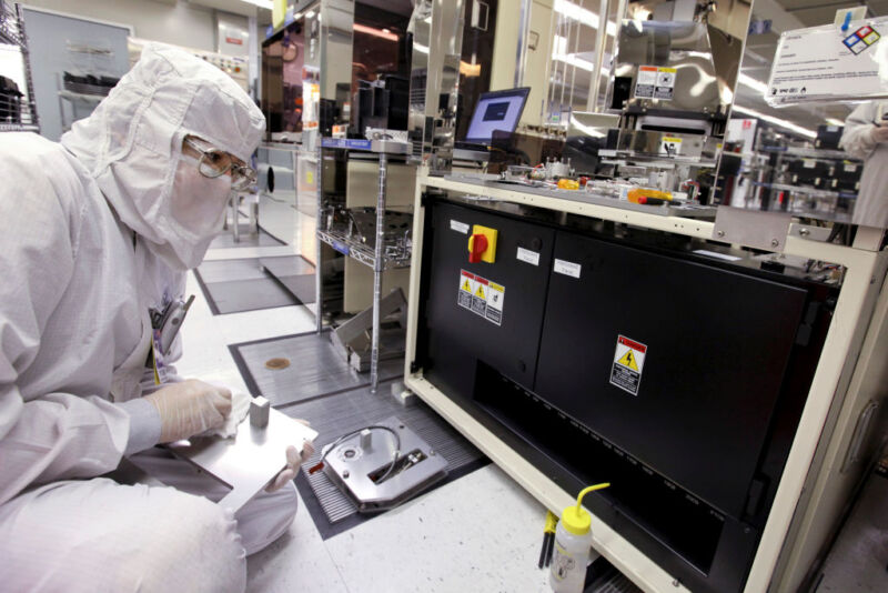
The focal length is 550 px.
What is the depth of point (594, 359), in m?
1.26
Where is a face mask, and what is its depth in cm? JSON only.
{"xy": [198, 199], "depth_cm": 102.3}
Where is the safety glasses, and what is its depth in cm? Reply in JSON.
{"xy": [222, 166], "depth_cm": 102.0}
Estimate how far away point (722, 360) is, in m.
1.02
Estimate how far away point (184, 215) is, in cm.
102.2
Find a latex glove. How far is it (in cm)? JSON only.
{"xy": [190, 409], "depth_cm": 105.5}
